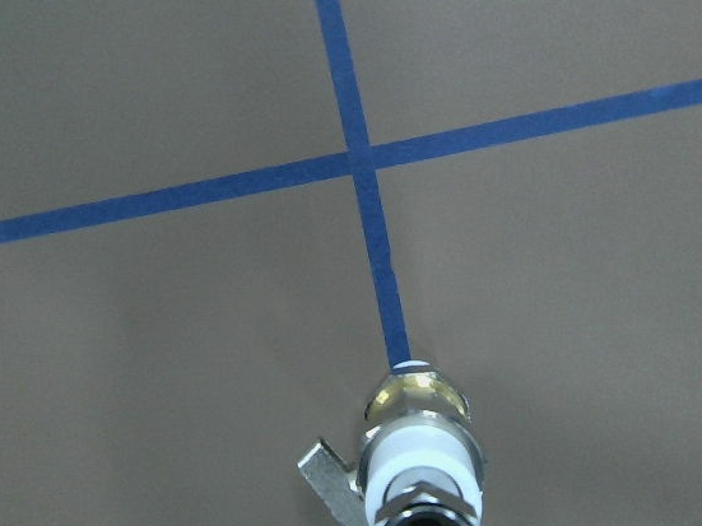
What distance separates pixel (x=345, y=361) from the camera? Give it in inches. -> 10.3 inches
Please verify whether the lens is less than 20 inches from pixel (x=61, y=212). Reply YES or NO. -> YES
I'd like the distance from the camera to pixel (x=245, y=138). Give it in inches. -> 10.1 inches
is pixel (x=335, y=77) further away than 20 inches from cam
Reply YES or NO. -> NO
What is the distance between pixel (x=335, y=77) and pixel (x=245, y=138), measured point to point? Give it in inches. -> 1.9 inches
